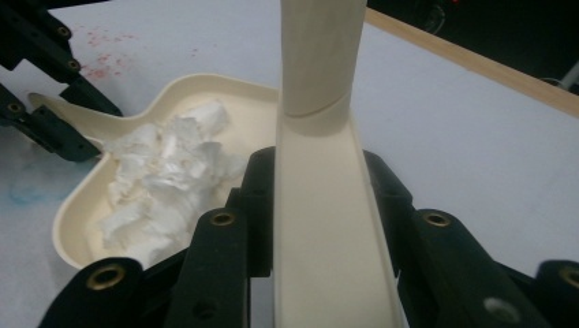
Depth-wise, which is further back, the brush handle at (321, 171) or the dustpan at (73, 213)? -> the dustpan
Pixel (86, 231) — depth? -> 0.170 m
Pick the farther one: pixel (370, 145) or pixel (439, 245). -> pixel (370, 145)
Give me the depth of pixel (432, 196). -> 0.205 m
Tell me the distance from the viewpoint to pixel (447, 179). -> 0.216 m
